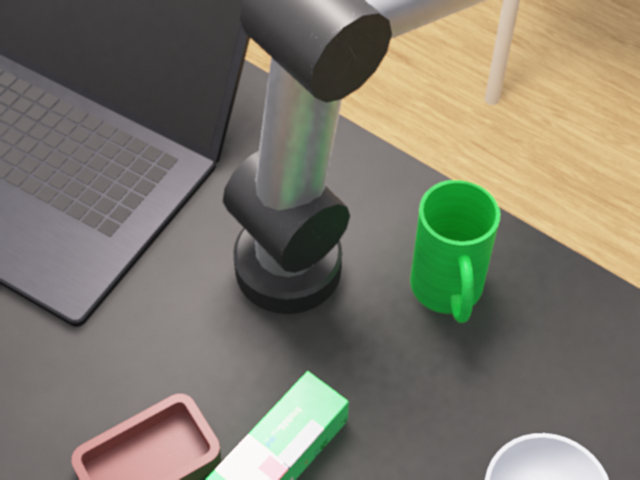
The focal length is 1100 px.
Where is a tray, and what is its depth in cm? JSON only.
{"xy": [152, 446], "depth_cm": 93.7}
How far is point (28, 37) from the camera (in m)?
1.155
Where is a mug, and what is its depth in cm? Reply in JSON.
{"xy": [449, 259], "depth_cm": 94.3}
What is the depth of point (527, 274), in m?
1.040
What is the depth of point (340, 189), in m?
1.096
